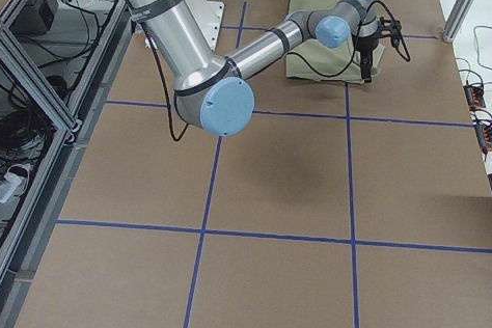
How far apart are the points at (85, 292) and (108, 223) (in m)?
0.172
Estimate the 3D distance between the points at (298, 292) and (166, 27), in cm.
68.2
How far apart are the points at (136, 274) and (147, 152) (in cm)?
35.6
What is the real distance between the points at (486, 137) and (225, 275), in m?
0.944
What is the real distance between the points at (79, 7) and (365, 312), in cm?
263.5
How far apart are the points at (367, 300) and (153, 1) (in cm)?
81.1
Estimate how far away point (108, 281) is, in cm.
94.5
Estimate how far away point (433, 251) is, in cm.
99.0
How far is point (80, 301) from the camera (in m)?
0.922
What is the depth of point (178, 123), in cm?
121.9
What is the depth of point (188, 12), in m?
0.676
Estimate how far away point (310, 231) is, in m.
1.018
